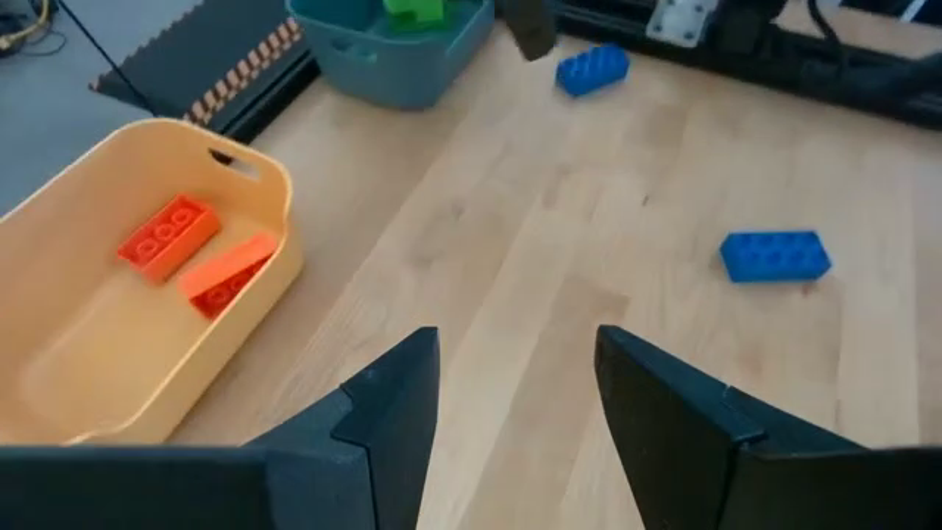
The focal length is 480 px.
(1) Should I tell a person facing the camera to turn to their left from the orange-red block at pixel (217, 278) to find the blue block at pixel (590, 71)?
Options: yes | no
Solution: yes
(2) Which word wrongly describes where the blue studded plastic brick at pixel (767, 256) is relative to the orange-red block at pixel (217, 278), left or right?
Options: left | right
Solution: left
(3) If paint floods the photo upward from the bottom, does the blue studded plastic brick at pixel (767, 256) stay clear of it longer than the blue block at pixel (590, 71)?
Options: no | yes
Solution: no
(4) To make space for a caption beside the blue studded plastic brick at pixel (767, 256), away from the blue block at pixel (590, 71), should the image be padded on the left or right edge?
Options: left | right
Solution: right
